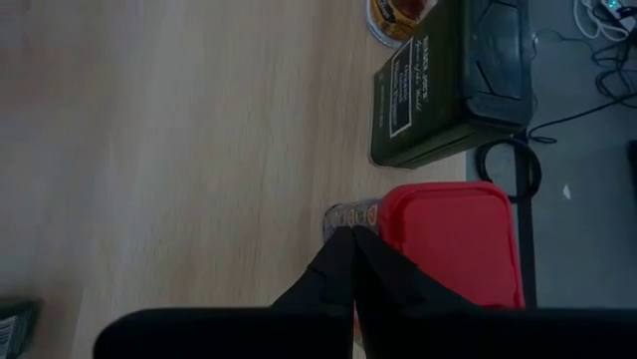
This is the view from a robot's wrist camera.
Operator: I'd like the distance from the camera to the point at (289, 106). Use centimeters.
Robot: 18 cm
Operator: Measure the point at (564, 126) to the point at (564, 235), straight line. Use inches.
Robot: 19 in
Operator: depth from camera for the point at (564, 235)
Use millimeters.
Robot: 1333 mm
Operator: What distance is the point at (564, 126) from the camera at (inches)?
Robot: 56 in
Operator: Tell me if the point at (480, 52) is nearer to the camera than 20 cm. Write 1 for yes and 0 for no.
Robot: 1
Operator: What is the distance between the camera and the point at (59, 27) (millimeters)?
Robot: 291 mm
